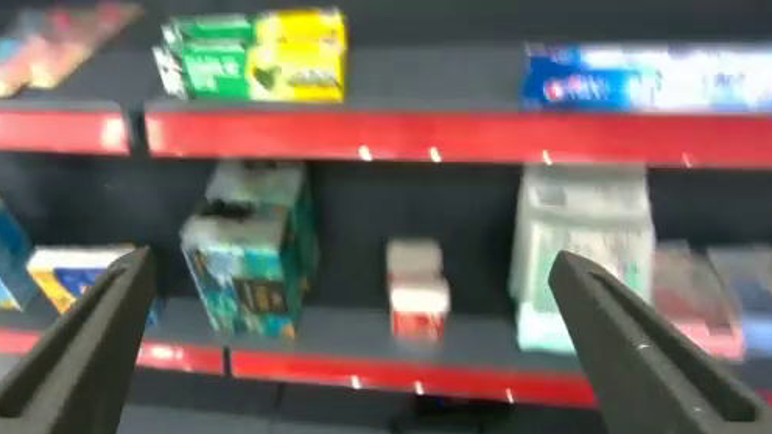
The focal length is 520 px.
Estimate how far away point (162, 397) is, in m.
1.189
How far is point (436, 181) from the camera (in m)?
0.824
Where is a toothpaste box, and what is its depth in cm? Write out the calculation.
Pixel: (680, 78)
Endpoints: (663, 45), (663, 111)
Size in the image = 111 - 45 = 66 px
Actual size ~ 4.9 cm
Depth = focal length * actual size / size in the image = 520 * 4.9 / 66 = 38.6 cm
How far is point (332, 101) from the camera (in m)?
0.472
